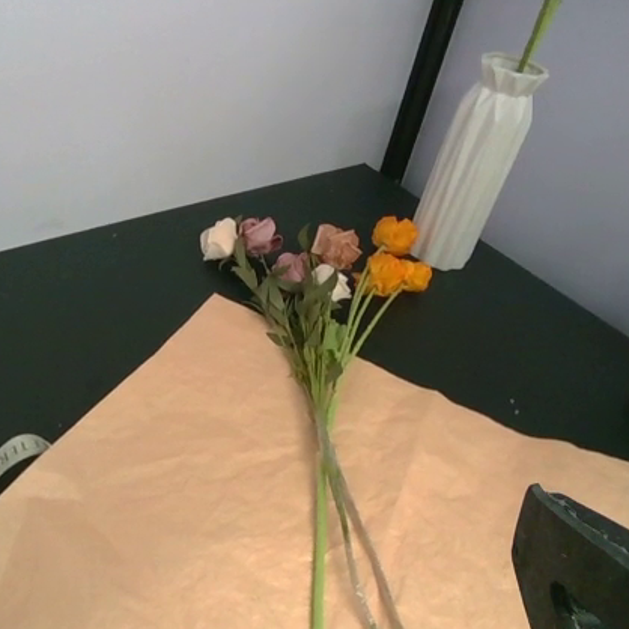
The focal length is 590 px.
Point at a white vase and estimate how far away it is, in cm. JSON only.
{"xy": [491, 121], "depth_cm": 60.8}
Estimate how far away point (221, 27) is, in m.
0.639
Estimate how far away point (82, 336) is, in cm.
56.3
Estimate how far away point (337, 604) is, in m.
0.401
